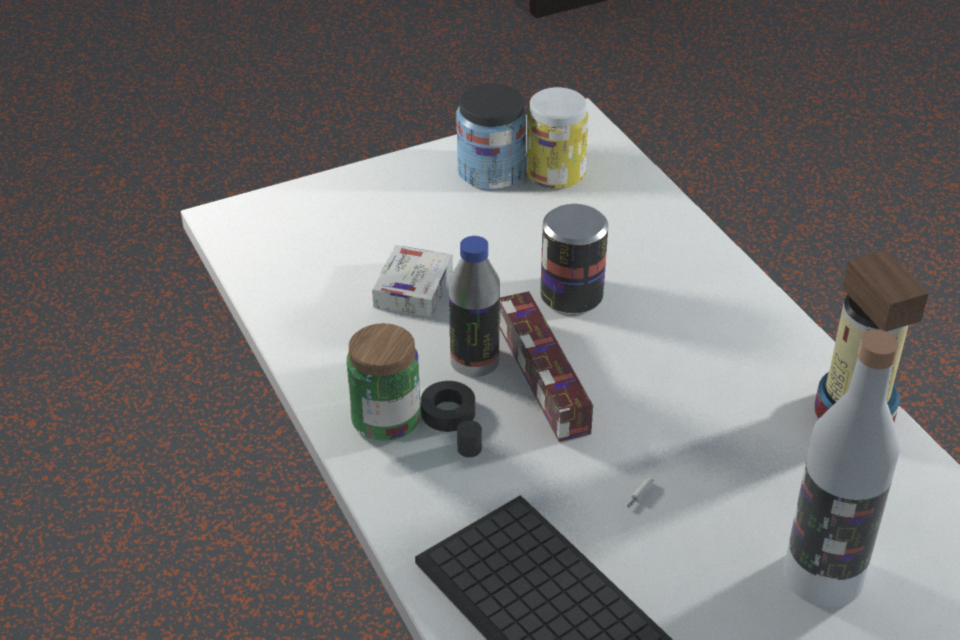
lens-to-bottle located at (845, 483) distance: 1.26m.
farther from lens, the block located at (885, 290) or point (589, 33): Point (589, 33).
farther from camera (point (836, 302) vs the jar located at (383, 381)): Point (836, 302).
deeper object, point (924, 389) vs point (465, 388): Point (924, 389).
